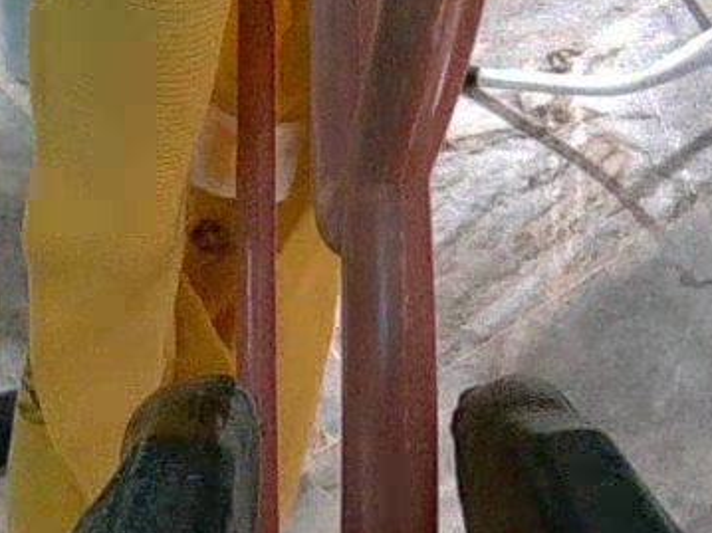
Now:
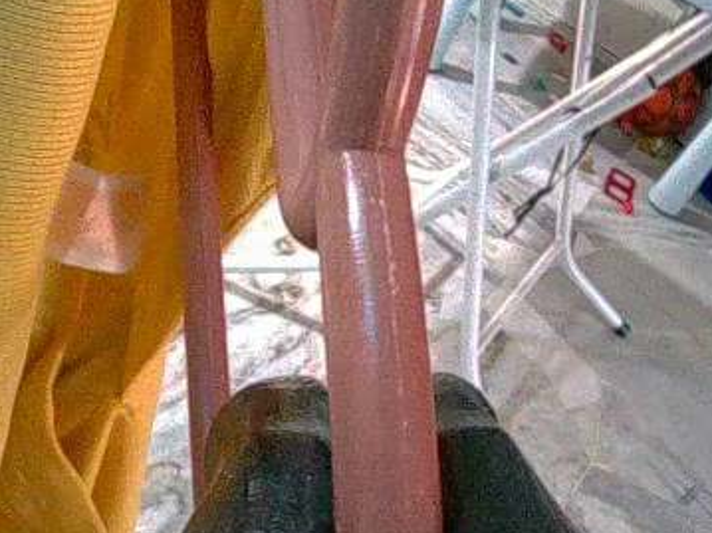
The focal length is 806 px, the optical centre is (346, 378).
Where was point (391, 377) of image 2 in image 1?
moved
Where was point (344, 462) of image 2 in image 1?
moved
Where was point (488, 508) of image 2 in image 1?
on the gripper
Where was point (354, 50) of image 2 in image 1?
moved
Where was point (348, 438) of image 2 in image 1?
moved
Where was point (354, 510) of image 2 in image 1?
moved
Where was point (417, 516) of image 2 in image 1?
moved
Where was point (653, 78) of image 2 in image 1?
out of view
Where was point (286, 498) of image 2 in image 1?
on the gripper
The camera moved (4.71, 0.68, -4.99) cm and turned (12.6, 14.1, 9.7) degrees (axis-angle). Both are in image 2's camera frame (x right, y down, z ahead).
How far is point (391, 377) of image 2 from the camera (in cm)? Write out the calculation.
In image 1: it moved, so can't triangulate
Estimated depth: about 6.5 cm
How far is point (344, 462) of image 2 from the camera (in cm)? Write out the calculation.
In image 1: it moved, so can't triangulate
Estimated depth: about 6.5 cm
